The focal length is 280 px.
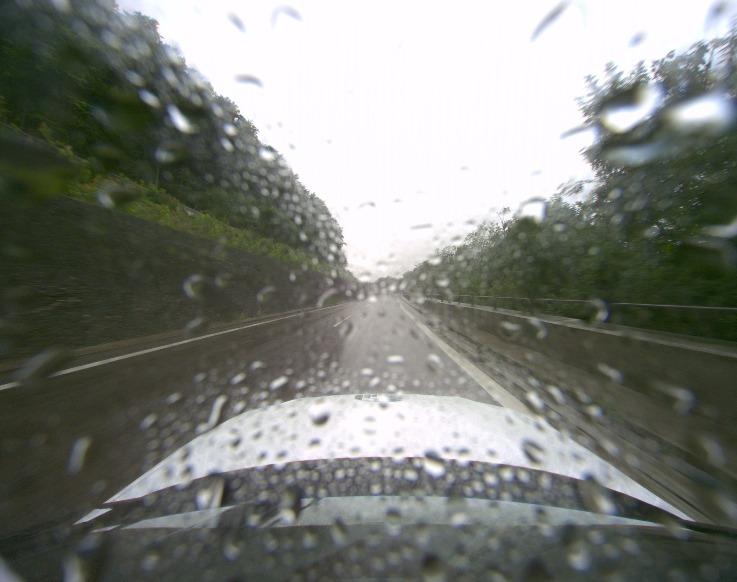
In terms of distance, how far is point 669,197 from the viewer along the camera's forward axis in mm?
7553

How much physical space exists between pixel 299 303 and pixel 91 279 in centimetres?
1741

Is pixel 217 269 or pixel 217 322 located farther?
pixel 217 269

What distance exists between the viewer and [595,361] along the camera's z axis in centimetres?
424

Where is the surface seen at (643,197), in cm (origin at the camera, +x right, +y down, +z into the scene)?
(731, -245, 747)

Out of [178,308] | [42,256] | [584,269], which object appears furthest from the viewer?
[178,308]

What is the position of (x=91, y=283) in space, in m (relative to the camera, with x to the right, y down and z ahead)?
(-8.20, -0.17, 8.02)

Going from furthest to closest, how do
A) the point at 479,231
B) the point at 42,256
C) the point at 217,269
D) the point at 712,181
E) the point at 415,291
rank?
the point at 415,291, the point at 479,231, the point at 217,269, the point at 42,256, the point at 712,181

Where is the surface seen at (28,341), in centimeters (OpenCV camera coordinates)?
(-767, 114, 613)

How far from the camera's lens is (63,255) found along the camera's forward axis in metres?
7.52

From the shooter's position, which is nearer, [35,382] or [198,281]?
[35,382]

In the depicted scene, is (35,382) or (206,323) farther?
(206,323)

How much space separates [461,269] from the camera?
48.4m

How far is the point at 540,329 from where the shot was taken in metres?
5.72

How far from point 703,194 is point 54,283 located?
58.0ft

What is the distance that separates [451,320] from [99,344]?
12.3 m

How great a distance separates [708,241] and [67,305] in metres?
17.6

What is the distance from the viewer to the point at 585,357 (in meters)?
4.46

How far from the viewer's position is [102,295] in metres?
8.16

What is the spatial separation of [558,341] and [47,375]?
31.7 feet

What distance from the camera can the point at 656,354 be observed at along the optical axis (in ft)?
10.8

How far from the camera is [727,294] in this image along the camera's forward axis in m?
6.61

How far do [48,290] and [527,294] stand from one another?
18384 mm
